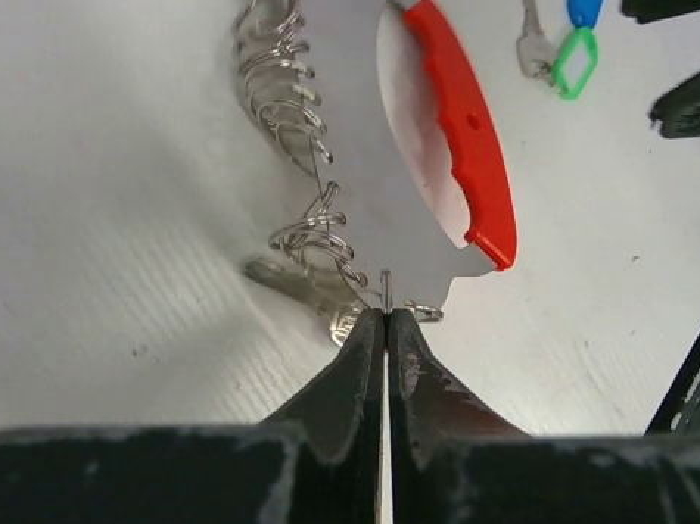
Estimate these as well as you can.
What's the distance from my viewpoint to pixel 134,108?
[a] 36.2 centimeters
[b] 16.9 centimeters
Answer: [b]
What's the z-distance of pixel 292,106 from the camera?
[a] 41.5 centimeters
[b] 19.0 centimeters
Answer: [b]
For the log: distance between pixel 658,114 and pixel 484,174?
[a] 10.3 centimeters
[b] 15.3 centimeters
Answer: [a]
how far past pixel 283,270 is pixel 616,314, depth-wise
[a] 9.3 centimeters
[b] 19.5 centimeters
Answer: [a]
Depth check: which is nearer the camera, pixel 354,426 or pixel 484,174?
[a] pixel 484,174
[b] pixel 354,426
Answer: [b]
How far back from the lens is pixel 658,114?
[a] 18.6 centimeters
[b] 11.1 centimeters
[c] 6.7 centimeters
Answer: [b]
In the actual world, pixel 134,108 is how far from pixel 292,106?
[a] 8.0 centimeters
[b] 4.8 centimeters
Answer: [b]
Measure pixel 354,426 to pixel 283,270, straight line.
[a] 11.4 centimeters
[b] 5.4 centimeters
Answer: [a]
